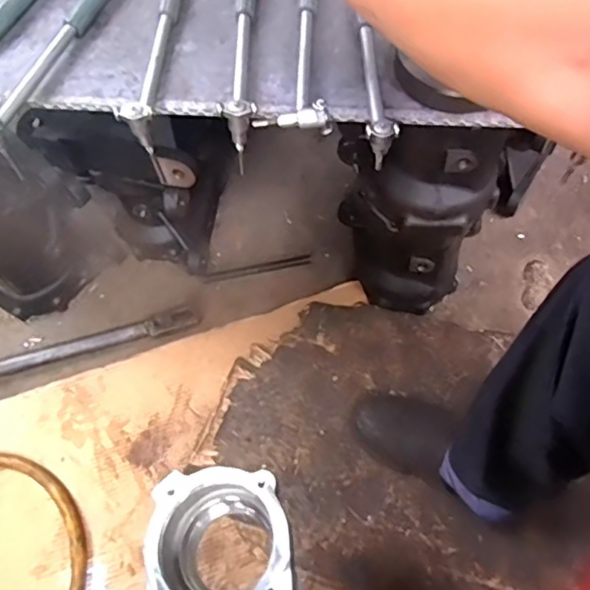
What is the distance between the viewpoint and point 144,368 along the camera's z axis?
91.2 centimetres

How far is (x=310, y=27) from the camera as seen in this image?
1.879 ft

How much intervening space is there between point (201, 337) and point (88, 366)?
0.176 meters

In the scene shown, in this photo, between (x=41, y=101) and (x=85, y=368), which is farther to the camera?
(x=85, y=368)

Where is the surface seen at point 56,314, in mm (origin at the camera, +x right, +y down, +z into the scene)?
(-393, 31, 972)

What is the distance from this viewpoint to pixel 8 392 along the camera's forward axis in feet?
2.955

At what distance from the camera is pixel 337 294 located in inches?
37.55

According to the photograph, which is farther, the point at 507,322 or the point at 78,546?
the point at 507,322

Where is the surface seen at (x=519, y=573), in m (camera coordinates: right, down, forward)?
(0.290, 0.357, 0.760)

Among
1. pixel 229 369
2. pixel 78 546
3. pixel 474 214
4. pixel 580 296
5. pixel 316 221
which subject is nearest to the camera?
pixel 580 296

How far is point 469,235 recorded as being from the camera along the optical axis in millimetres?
981

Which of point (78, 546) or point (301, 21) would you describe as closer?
point (301, 21)

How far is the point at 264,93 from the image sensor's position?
54.1cm

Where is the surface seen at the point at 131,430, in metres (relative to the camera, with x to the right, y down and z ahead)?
(-0.240, 0.198, 0.872)

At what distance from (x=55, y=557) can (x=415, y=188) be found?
0.676m

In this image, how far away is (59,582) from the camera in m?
0.791

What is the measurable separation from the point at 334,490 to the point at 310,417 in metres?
0.107

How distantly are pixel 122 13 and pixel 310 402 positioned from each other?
57.2cm

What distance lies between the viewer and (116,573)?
0.781 meters

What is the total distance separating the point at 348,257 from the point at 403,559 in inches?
18.28

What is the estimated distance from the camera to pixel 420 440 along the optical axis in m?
0.792

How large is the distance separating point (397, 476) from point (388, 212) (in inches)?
14.51

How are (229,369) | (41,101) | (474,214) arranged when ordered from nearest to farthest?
(41,101) → (474,214) → (229,369)
